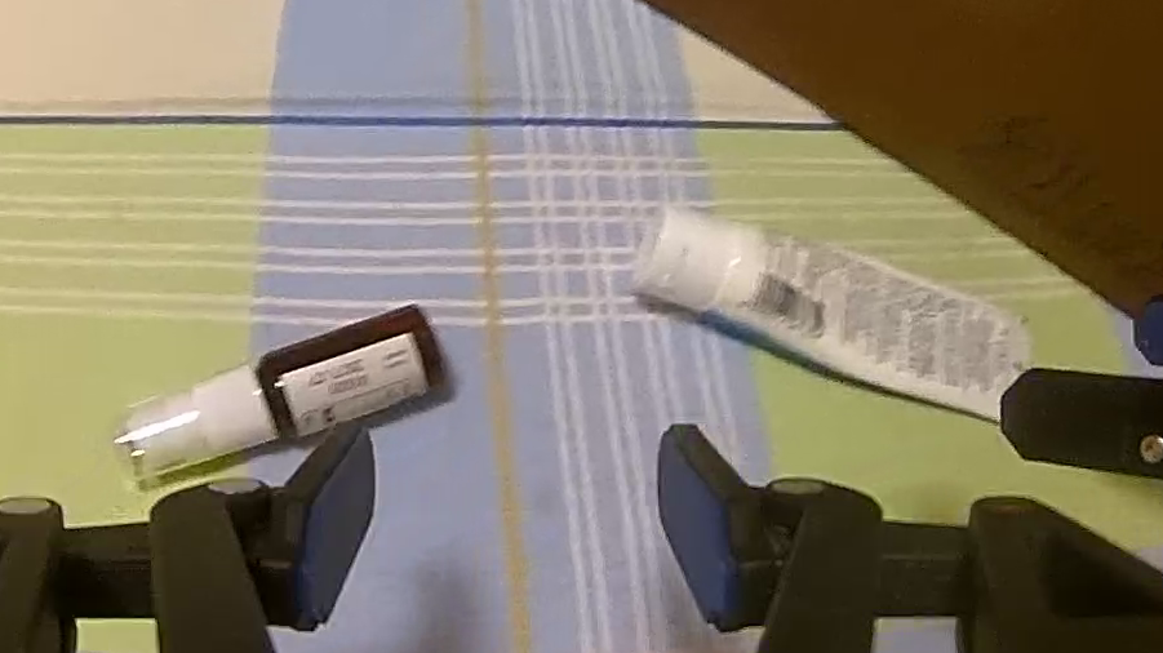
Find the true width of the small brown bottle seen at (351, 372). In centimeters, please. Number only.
2.2
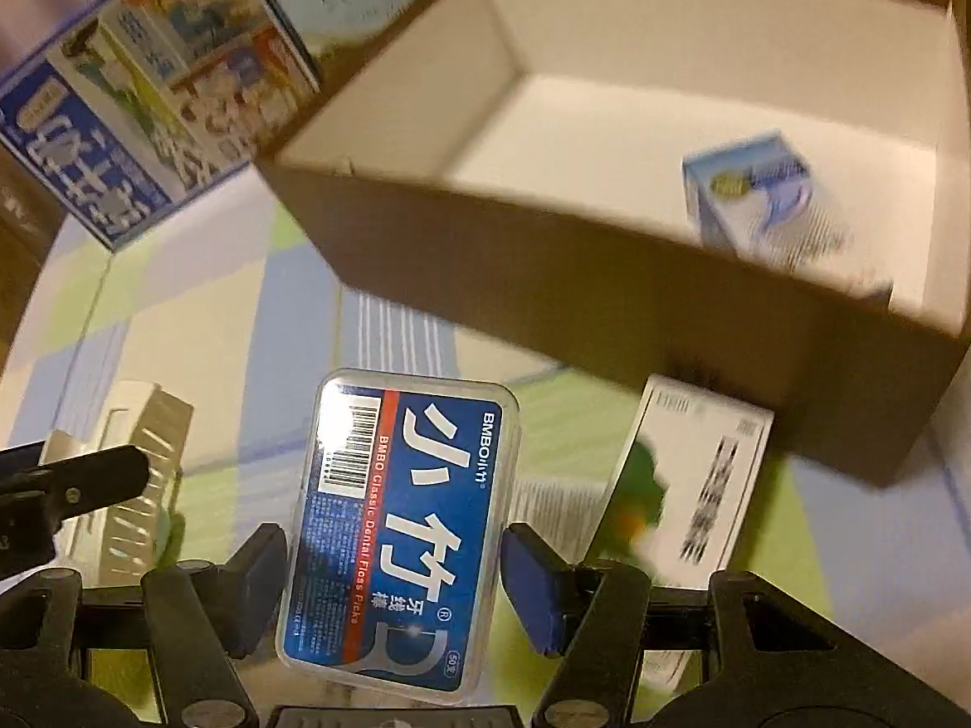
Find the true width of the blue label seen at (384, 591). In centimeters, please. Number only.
4.1
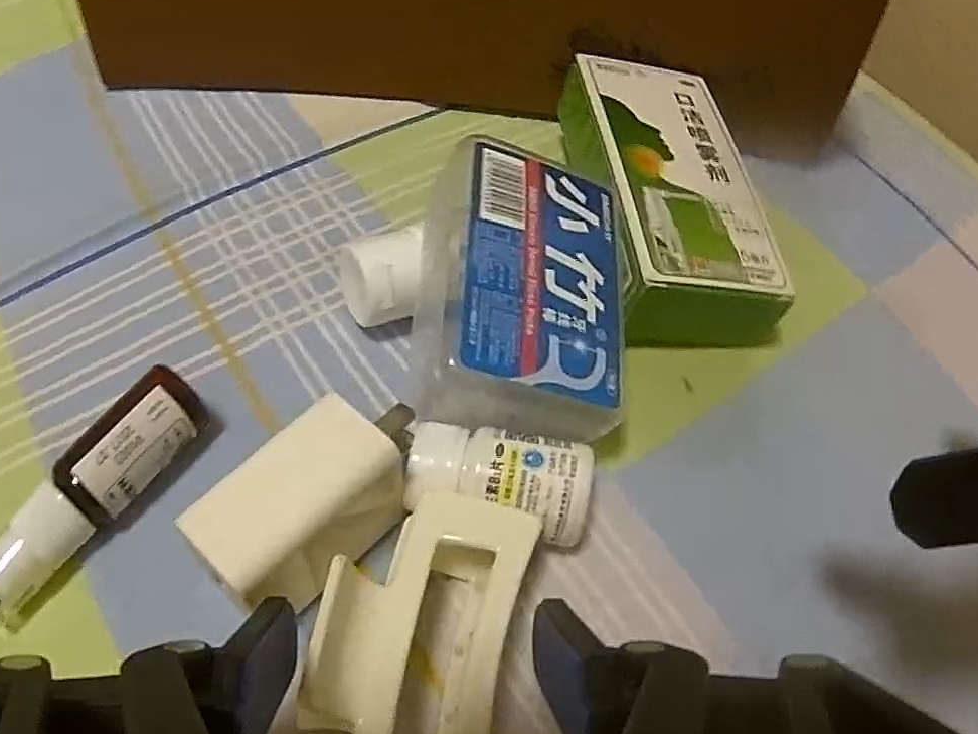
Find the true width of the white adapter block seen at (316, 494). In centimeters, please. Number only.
3.1
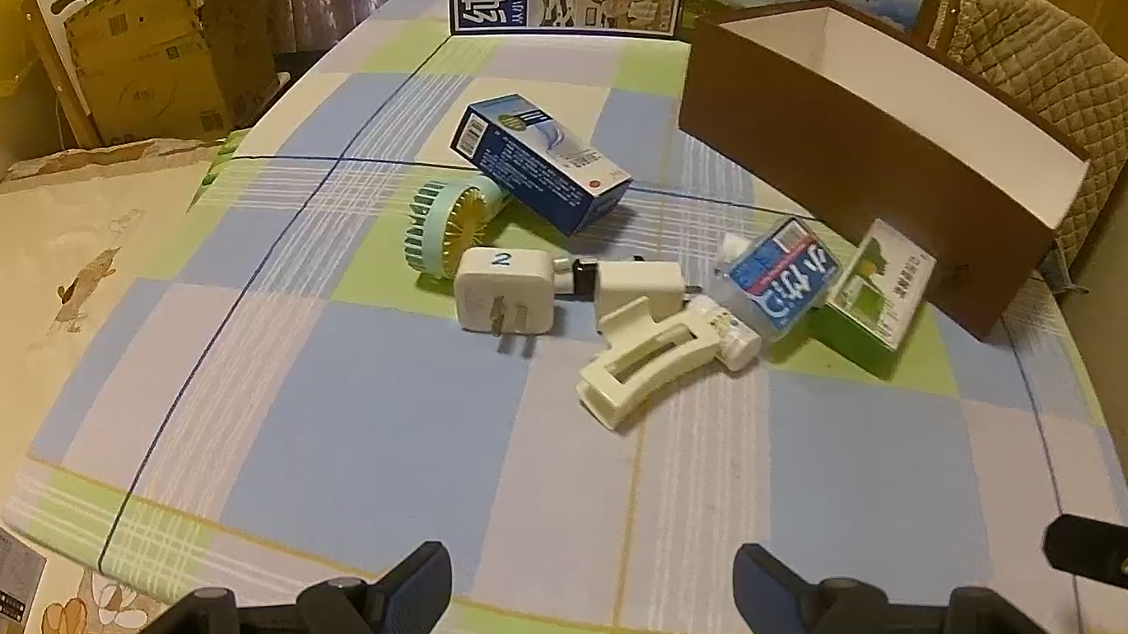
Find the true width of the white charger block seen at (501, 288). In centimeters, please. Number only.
5.9
